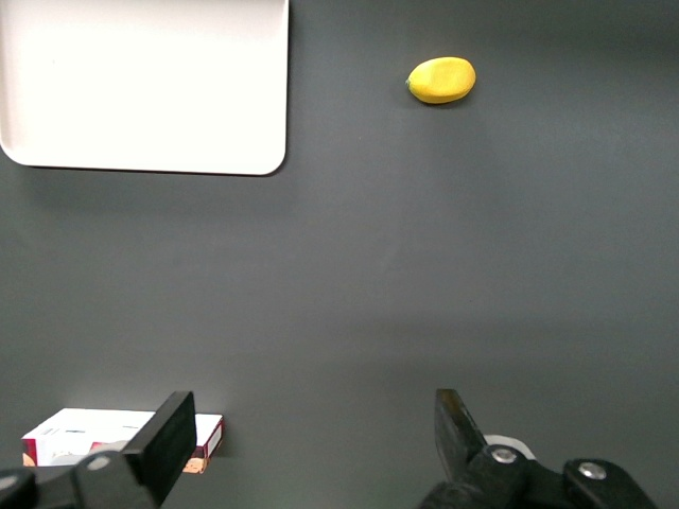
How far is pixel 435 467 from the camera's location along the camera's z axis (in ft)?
2.104

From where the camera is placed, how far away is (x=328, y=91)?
56.3 centimetres

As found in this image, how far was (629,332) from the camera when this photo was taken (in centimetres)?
61.3

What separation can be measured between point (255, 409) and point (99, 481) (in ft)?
1.863

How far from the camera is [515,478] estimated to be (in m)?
0.094

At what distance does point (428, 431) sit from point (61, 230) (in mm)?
621

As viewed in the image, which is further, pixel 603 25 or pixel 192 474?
pixel 192 474

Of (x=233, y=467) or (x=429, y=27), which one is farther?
(x=233, y=467)

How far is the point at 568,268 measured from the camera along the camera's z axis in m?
0.599

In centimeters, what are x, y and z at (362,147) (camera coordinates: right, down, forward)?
(2.8, -15.7, 57.4)

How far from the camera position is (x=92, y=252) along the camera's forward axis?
1.949 feet

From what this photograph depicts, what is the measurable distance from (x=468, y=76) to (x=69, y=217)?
0.591m

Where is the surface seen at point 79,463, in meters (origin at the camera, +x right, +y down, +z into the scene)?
(-0.067, 0.052, 0.104)

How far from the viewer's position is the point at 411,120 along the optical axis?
56.9cm

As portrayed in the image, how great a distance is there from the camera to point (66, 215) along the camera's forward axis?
1.923ft

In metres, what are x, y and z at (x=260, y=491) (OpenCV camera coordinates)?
(-0.130, 0.368, 0.650)

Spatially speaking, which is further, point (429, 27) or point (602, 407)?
point (602, 407)

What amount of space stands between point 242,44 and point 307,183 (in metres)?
0.206

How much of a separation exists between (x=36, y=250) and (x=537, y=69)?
2.475 feet

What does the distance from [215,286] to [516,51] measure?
534 millimetres

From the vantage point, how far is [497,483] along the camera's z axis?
9.3 centimetres
